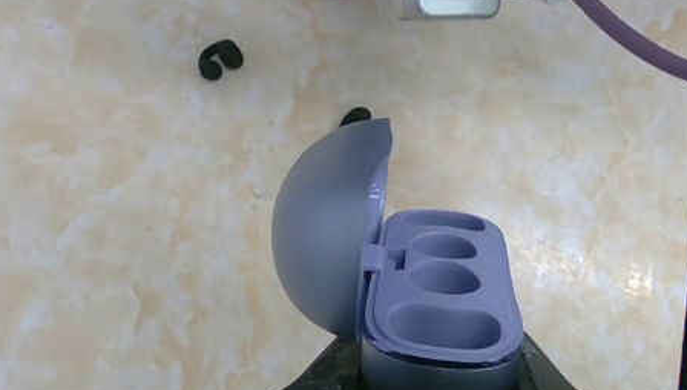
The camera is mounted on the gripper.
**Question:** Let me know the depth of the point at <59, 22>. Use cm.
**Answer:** 43.0 centimetres

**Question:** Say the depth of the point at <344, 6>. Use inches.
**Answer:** 17.4 inches

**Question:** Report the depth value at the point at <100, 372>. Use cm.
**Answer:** 35.5 centimetres

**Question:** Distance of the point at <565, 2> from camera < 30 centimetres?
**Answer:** no

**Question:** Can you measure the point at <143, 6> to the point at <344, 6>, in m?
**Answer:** 0.122 metres

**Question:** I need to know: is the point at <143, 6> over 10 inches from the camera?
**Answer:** yes

